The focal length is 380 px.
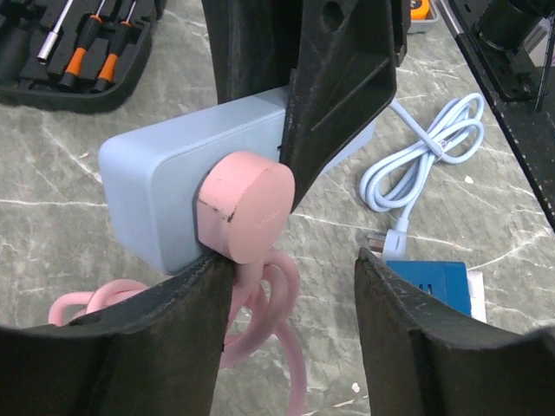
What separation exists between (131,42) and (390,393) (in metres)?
0.420

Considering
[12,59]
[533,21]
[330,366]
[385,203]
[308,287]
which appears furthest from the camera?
[533,21]

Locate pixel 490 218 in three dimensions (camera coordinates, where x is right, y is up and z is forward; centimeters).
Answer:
(22.2, -1.1, 37.1)

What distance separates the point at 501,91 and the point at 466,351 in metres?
0.494

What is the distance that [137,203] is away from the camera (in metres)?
0.113

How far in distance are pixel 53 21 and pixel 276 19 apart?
0.330 metres

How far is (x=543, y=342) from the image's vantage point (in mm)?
33

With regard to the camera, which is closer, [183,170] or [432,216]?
[183,170]

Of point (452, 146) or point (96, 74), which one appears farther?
point (452, 146)

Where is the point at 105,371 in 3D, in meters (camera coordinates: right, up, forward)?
(-0.026, -0.024, 0.058)

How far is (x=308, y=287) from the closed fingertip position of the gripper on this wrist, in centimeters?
18.5

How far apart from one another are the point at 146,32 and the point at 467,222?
14.87 inches

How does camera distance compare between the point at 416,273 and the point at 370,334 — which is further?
the point at 416,273

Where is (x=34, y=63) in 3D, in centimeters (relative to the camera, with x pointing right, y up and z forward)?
(-23.1, 13.8, 37.5)

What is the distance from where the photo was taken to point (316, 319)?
315 millimetres

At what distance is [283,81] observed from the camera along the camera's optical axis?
18.5 cm

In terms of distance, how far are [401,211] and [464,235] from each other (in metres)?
0.070

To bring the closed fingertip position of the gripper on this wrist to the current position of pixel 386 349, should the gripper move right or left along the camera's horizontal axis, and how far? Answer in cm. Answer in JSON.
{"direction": "right", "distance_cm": 1.9}

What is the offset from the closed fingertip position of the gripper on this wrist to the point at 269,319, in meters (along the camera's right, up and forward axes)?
(-0.010, -0.031, 0.017)

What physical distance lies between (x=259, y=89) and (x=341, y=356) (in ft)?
0.750

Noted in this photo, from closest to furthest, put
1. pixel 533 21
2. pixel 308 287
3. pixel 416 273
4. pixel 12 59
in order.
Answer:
pixel 416 273
pixel 308 287
pixel 12 59
pixel 533 21

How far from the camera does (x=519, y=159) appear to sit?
1.351 ft

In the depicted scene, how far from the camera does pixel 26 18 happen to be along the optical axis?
396 mm

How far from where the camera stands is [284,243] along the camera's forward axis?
340 millimetres

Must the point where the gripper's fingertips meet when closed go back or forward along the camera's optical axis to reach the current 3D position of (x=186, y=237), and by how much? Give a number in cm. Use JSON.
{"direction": "back", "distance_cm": 2.4}

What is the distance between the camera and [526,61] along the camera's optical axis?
17.96 inches

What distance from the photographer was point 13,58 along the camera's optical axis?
0.379 metres
